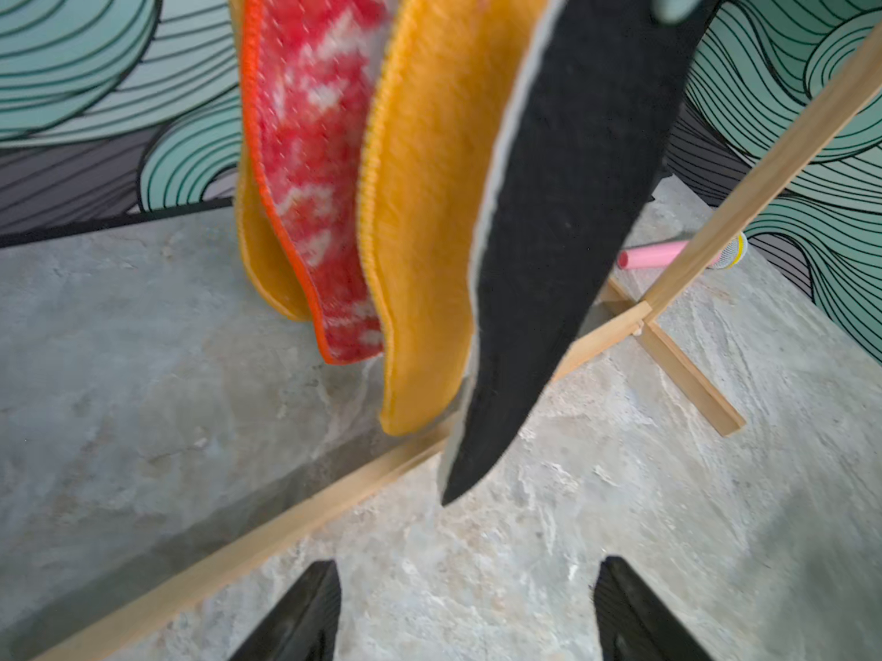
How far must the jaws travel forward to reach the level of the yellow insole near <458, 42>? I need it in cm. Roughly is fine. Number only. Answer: 6
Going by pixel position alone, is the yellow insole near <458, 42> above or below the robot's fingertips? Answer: above
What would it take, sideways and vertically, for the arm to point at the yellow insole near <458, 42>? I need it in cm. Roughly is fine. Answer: 0 to the left, then 11 up
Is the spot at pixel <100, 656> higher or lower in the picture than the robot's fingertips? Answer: lower
